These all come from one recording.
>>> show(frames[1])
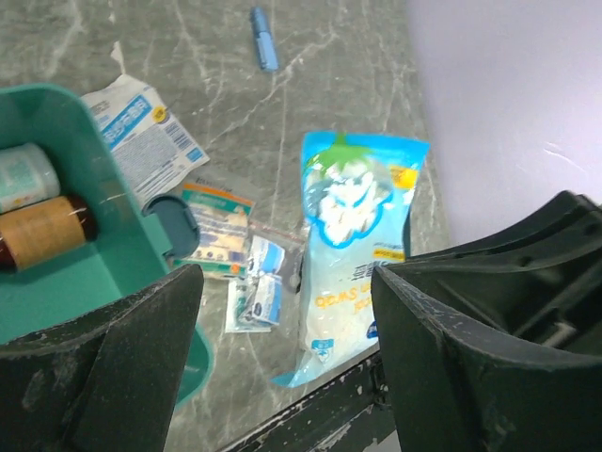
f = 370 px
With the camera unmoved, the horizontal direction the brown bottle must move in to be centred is right.
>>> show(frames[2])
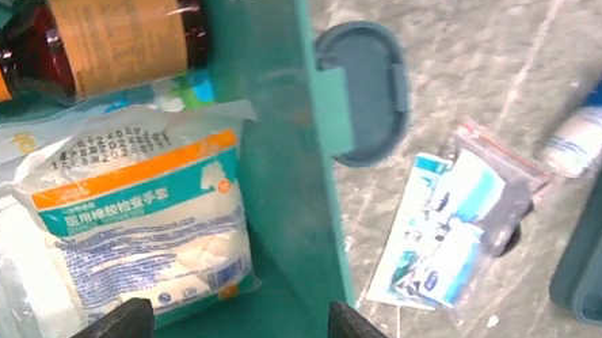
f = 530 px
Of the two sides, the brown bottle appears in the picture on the left.
